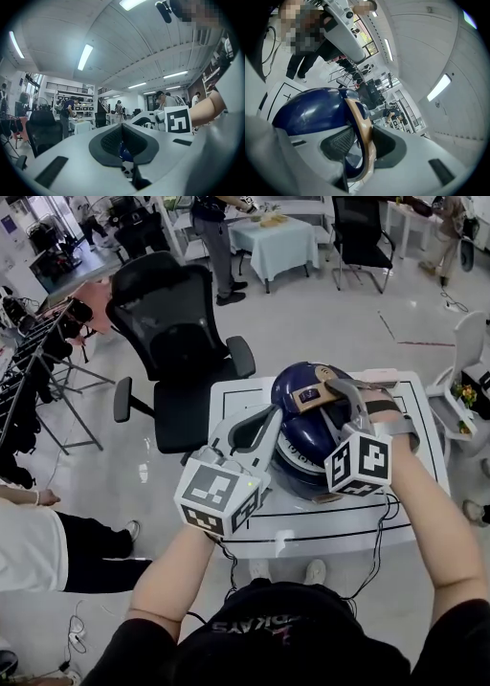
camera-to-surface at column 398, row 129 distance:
2.27 m
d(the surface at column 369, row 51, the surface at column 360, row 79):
3.19 m
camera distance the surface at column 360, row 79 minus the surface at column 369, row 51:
-1.53 m
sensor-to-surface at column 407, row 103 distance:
6.70 m
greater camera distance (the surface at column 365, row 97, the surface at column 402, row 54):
the surface at column 402, row 54
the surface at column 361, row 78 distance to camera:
1.90 m
